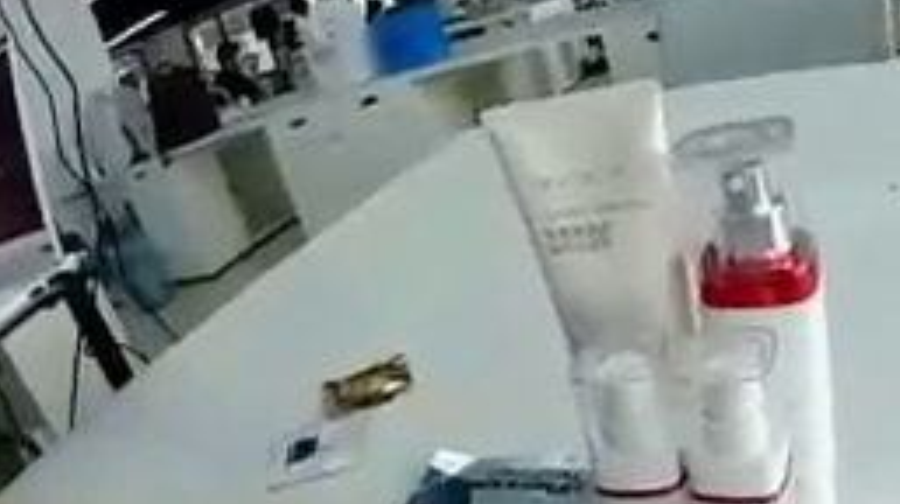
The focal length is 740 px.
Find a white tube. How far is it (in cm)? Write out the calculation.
Location: (583, 155)
Edge pixels: (529, 232), (674, 211)
Size in the image = sqrt((674 - 529)^2 + (232 - 211)^2) = 147 px
Physical size: about 4.9 cm
Depth = focal length * physical size / size in the image = 740 * 4.9 / 147 = 24.7 cm
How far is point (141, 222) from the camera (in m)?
3.675
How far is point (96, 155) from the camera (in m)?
3.683
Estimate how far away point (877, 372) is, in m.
0.341
